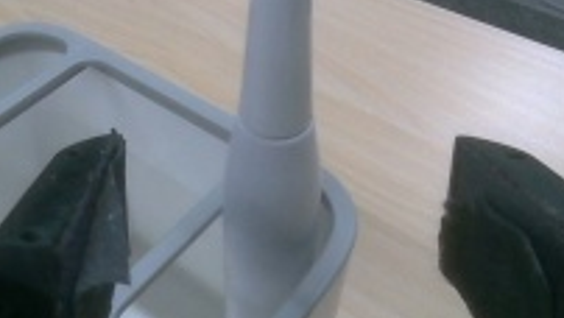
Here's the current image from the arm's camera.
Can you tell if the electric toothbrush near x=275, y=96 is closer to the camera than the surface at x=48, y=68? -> yep
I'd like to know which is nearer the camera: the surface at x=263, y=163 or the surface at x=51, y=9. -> surface at x=263, y=163
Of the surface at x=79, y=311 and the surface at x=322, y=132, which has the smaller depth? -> surface at x=79, y=311
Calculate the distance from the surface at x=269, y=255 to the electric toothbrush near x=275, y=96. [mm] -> 46
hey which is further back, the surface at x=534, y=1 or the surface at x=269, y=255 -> surface at x=534, y=1
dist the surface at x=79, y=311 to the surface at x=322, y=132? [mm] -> 268
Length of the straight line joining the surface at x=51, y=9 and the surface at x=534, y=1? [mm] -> 1324
